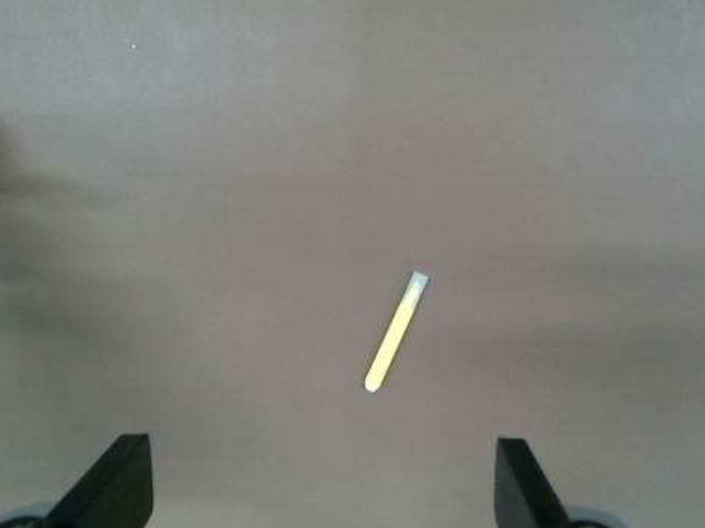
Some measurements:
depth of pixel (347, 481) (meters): 0.623
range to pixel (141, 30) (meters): 0.532
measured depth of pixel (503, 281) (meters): 0.563
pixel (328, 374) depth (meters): 0.597
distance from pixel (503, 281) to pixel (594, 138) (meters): 0.157
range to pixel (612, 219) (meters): 0.541
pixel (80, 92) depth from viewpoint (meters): 0.548
